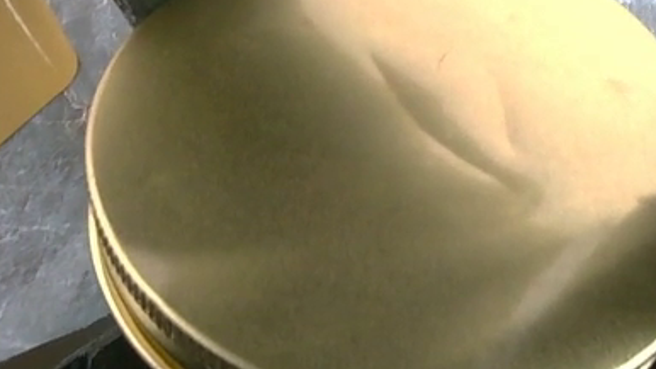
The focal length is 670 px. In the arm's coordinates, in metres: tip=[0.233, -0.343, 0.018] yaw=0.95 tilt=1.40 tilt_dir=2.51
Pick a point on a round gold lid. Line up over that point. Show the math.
Round gold lid: pixel (405, 175)
Where the gripper would land: (398, 287)
Error right in the picture ~ -0.001 m
Error up in the picture ~ -0.014 m (measured in the arm's xy plane; from this camera angle, the point appears above the landing spot)
Picture right, in the arm's axes = (cos(yaw), sin(yaw)) = (cos(0.95), sin(0.95)) = (0.582, 0.813)
Picture up, in the arm's axes = (-sin(yaw), cos(yaw)) = (-0.813, 0.582)
Move = error right * picture right + error up * picture up = -0.001 * (0.582, 0.813) + (-0.014) * (-0.813, 0.582) = (0.011, -0.009) m
New position = tip + move = (0.233, -0.343) + (0.011, -0.009) = (0.244, -0.352) m
Length of the move = sqrt(0.011**2 + (-0.009)**2) = 0.014 m
Lined up before moving (within 0.02 m)? 0.014 < 0.02, so yes
